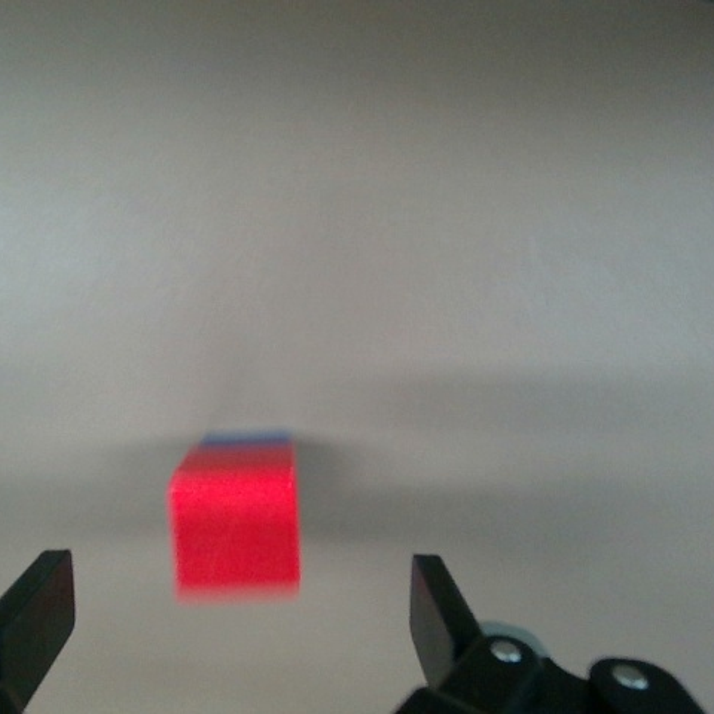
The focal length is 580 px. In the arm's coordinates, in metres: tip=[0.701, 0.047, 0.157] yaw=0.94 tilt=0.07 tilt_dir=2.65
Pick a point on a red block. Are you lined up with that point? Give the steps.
Red block: at (237, 530)
Spot straight below the gripper: (259, 504)
Error right in the image ≈ -0.009 m
Error up in the image ≈ -0.010 m
Image right, in the arm's axes = (cos(yaw), sin(yaw)) = (cos(0.94), sin(0.94)) = (0.590, 0.808)
Image up, in the arm's axes = (-sin(yaw), cos(yaw)) = (-0.808, 0.590)
Move = error right · image right + error up · image up = -0.009 · (0.590, 0.808) + (-0.010) · (-0.808, 0.590) = (0.003, -0.013) m
New position = tip + move = (0.701, 0.047) + (0.003, -0.013) = (0.704, 0.034) m
Length of the move = √(0.003² + (-0.013)²) = 0.013 m
Lined up (within 0.02 m)? 0.013 < 0.02, so yes
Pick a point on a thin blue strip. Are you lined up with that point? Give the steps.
Thin blue strip: at (246, 438)
Spot straight below the gripper: (259, 504)
Error right in the image ≈ -0.011 m
Error up in the image ≈ 0.010 m
Image right, in the arm's axes = (cos(yaw), sin(yaw)) = (cos(0.94), sin(0.94)) = (0.590, 0.808)
Image up, in the arm's axes = (-sin(yaw), cos(yaw)) = (-0.808, 0.590)
Move = error right · image right + error up · image up = -0.011 · (0.590, 0.808) + 0.010 · (-0.808, 0.590) = (-0.015, -0.003) m
New position = tip + move = (0.701, 0.047) + (-0.015, -0.003) = (0.686, 0.044) m
Length of the move = √((-0.015)² + (-0.003)²) = 0.015 m
Lined up (within 0.02 m)? 0.015 < 0.02, so yes
